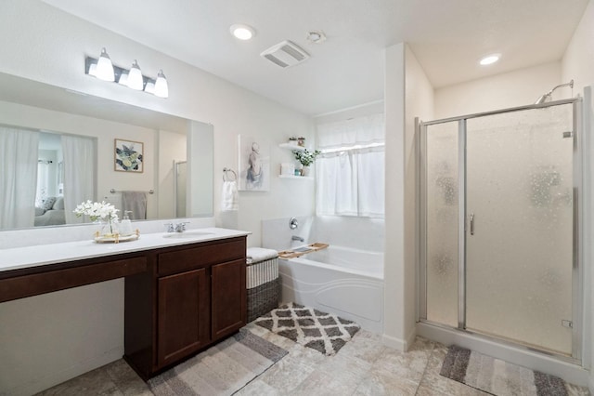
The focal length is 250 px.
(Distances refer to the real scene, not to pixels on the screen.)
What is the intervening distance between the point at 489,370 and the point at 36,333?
118 inches

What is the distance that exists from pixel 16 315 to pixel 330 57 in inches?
113

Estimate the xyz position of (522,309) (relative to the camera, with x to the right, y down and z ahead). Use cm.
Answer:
(170, 84, 187)

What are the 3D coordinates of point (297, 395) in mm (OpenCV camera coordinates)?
(3, 1211, 1520)

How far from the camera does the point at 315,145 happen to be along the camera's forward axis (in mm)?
4016

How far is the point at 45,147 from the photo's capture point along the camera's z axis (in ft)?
5.25

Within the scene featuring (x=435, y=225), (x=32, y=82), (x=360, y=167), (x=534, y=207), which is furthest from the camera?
(x=360, y=167)

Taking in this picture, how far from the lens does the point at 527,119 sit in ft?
6.06

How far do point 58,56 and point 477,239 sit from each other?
3.34 meters

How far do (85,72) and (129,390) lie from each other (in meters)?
2.14

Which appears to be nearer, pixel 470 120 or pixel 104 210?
pixel 104 210

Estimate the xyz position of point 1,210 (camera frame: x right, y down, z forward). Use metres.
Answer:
(-1.73, 0.07, 1.45)

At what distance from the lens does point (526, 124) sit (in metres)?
1.85

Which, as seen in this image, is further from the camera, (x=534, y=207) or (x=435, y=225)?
(x=435, y=225)

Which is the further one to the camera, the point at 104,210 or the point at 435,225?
the point at 435,225

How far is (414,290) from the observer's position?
2240 mm

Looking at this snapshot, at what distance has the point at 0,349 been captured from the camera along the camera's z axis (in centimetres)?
142

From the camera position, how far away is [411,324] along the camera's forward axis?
7.01 ft

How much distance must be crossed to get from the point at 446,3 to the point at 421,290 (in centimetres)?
219

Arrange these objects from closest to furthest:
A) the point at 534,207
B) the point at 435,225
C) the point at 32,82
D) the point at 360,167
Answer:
the point at 32,82
the point at 534,207
the point at 435,225
the point at 360,167

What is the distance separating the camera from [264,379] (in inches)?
65.1

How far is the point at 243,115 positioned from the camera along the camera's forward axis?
287 centimetres

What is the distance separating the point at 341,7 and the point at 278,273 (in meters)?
2.46
